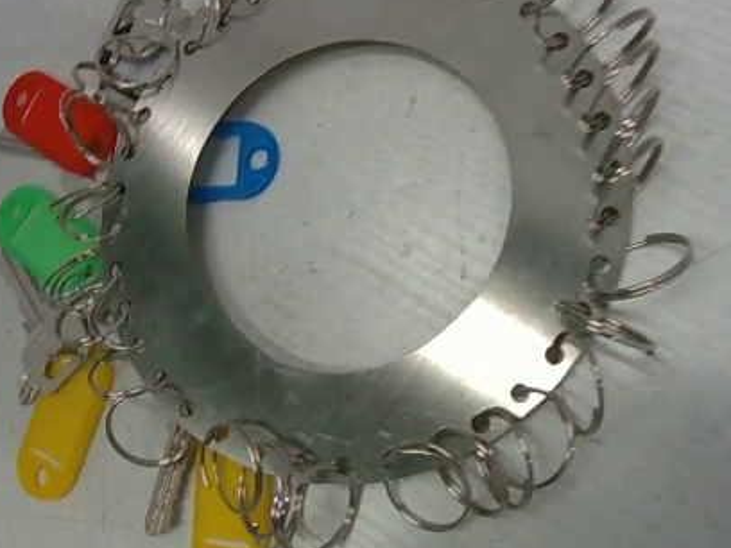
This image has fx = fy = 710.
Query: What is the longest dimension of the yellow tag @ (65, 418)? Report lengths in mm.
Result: 43
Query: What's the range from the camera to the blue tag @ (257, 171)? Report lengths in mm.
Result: 187
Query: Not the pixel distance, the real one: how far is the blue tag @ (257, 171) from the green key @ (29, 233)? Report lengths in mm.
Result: 77
